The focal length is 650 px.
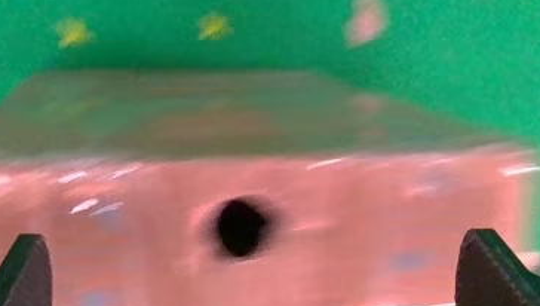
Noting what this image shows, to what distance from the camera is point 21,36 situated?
38.1cm

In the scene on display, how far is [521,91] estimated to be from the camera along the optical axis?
42.5cm

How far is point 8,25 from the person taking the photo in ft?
1.244

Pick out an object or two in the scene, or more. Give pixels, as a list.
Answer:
- box (353, 220)

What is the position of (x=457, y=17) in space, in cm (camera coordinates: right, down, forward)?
(11.2, -8.1, 41.0)

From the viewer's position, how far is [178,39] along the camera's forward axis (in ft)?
1.298

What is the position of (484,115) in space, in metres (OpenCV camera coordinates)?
(0.134, -0.023, 0.425)

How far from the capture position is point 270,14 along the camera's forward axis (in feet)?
1.305

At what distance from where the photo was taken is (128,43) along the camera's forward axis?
39.2 centimetres

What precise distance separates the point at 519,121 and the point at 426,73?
0.230 ft

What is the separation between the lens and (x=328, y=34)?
1.326 ft

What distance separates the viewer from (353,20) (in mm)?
403
